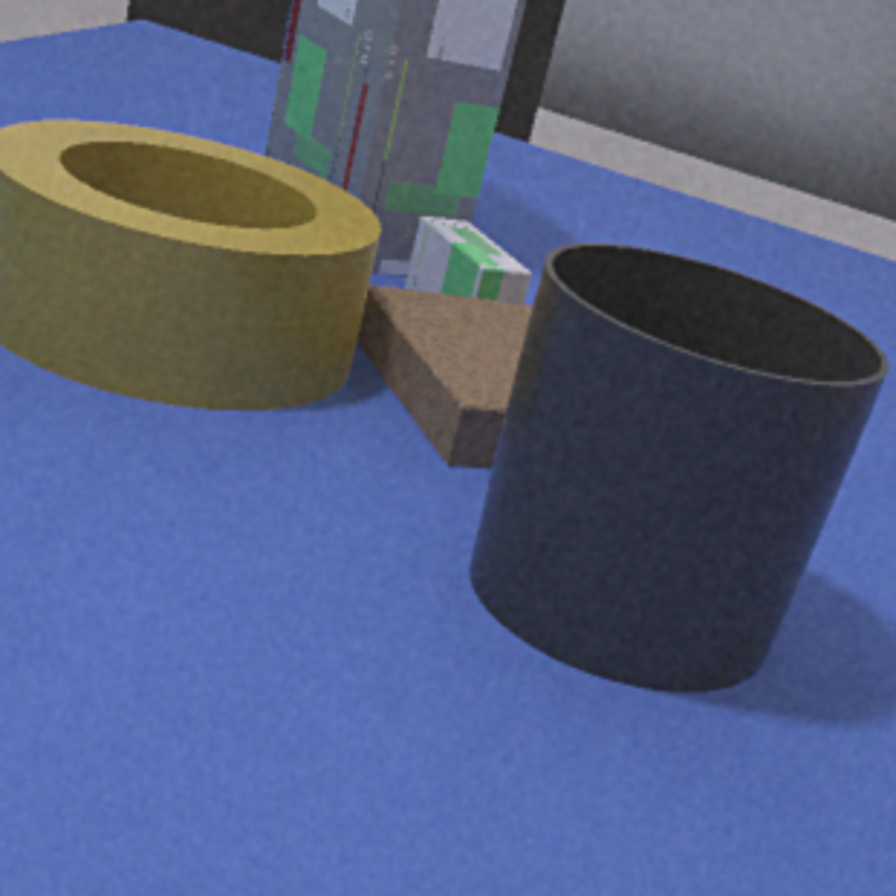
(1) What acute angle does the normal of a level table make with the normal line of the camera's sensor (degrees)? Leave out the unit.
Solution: 67
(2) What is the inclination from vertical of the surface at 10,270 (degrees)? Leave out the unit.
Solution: 0
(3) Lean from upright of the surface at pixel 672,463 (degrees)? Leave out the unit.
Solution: 1
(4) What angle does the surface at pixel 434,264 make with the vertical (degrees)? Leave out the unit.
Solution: 0
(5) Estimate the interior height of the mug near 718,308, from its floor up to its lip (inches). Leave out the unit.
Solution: 3.1
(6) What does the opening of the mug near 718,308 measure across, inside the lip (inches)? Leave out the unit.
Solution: 3.2
